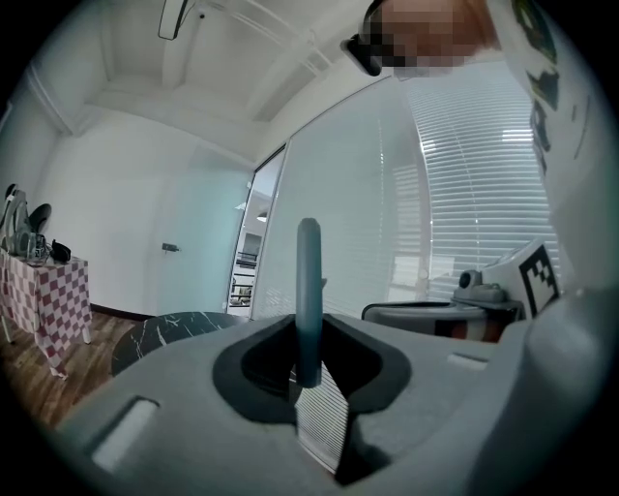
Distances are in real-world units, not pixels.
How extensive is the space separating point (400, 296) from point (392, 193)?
0.427 metres

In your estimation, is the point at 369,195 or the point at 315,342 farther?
the point at 369,195

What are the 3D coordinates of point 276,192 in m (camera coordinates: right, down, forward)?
(-0.309, -0.499, 1.309)

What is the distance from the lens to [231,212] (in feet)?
6.400

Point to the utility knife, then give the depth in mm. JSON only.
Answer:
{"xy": [308, 290], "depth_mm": 97}

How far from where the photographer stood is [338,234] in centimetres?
72.9

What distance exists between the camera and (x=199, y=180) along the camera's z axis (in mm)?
1608

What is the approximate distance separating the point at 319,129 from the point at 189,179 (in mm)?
1734

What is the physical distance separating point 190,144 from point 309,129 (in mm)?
1733

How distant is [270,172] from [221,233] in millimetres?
1160

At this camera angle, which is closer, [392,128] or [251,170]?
[392,128]

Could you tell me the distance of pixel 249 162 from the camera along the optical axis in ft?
6.922

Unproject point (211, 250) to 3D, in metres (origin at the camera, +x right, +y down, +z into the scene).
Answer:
(-1.314, 0.068, 1.753)

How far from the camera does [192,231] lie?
1578 mm

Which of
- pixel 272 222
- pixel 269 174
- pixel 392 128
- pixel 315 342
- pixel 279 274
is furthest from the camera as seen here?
pixel 269 174

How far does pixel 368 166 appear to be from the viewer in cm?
66.9

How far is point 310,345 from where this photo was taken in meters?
0.088

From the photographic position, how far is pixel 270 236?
3.931ft
